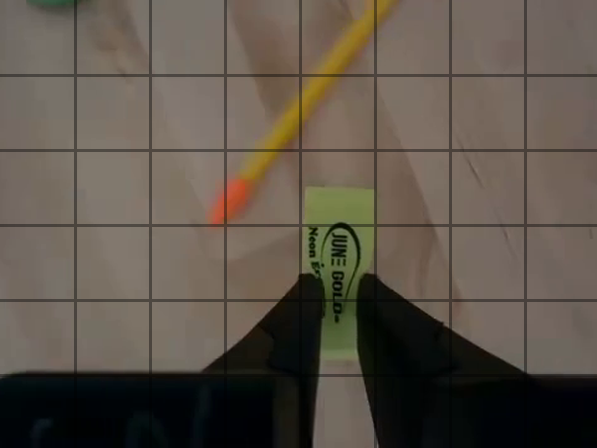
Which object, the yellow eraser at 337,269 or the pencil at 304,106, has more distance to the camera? The pencil
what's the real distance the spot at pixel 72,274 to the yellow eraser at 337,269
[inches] 5.2 in
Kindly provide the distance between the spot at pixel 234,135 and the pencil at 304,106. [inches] 1.3 in
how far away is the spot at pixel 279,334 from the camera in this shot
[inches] 2.8 in
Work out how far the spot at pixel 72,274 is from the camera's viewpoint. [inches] 7.0 in
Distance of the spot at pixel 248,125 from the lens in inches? 7.0 in
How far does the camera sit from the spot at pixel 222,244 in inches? 7.0 in
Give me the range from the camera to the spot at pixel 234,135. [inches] 7.0 in
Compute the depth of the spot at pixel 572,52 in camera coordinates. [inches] 7.2 in
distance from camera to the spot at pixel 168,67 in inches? 7.0 in
